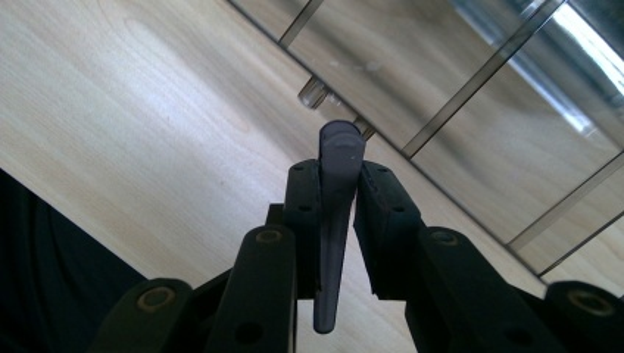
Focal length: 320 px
which one closer to camera, the slim grey utensil at x=337, y=214 or point x=464, y=24?
The slim grey utensil at x=337, y=214.
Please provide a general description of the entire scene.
A black two-fingered gripper holds a slim, dark grey object above a light, wood-grained surface. A clear container with divided compartments occupies the upper right, and dark fabric is visible at the lower left.
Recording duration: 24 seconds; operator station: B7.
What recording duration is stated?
24 seconds
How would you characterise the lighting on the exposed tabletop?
Uneven, with a soft bright glare
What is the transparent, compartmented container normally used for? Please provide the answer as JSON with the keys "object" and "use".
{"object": "transparent compartmented container", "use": "storing and sorting small items"}
How long would a straight line from point x=383, y=249 to the slim grey utensil at x=337, y=214 be?
2.8cm.
